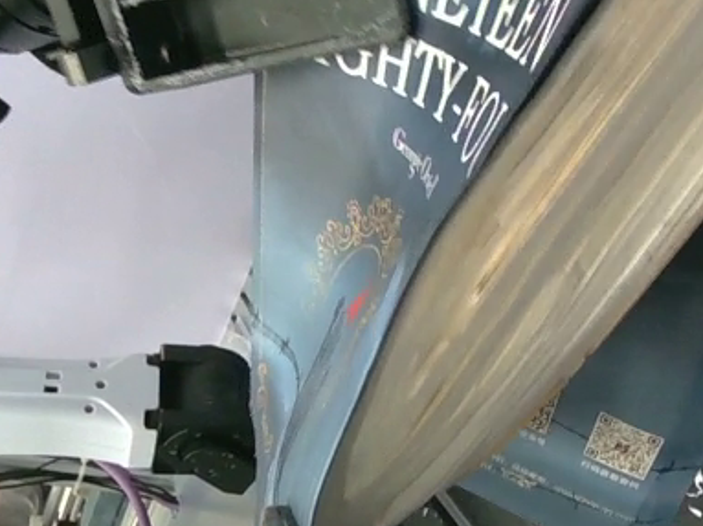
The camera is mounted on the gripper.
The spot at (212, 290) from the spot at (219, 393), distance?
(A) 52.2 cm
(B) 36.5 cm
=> B
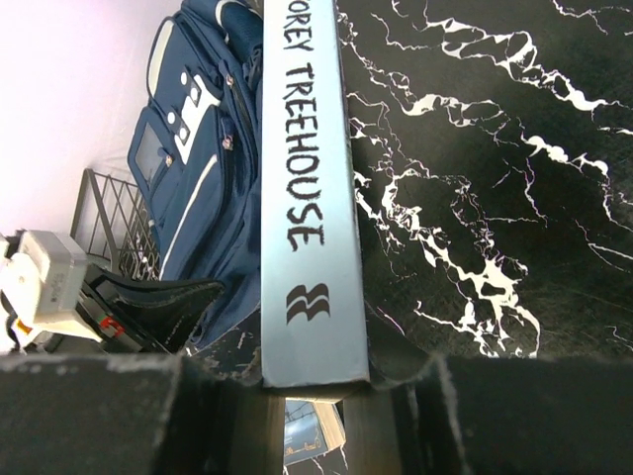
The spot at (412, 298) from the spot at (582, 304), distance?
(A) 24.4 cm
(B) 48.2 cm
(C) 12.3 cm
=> C
